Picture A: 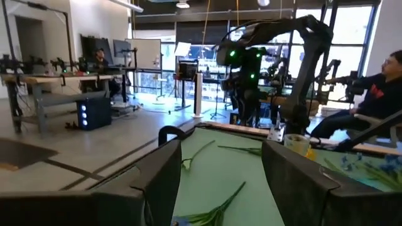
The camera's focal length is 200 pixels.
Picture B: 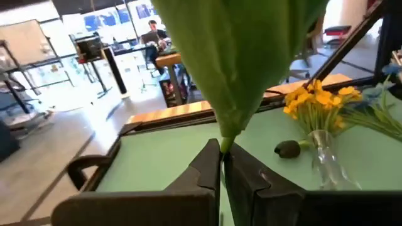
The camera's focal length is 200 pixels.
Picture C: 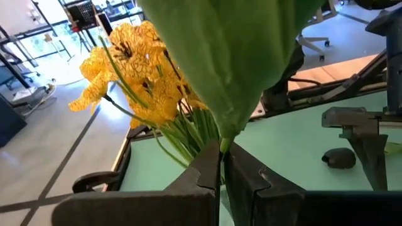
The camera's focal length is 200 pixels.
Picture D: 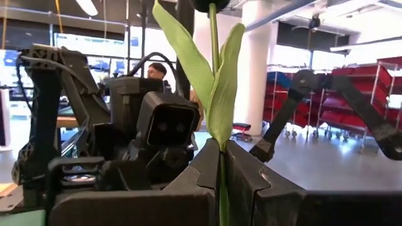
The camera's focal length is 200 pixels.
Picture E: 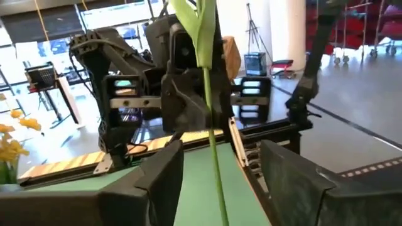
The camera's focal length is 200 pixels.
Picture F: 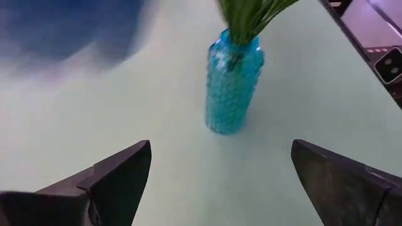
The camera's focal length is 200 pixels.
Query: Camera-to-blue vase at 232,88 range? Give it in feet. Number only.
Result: 0.7
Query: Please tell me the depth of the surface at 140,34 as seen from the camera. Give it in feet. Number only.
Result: 1.2
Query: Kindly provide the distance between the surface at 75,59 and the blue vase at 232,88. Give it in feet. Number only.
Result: 1.0
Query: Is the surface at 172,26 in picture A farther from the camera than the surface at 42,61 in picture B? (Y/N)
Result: Y
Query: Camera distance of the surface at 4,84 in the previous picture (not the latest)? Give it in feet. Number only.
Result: 12.4
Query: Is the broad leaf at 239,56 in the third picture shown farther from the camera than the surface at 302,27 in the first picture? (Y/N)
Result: N
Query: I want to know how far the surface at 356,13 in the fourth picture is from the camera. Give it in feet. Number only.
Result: 15.7
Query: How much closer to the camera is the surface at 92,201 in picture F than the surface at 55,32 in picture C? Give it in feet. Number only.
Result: 10.9
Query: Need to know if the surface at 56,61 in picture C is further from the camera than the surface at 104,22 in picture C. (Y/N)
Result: Y
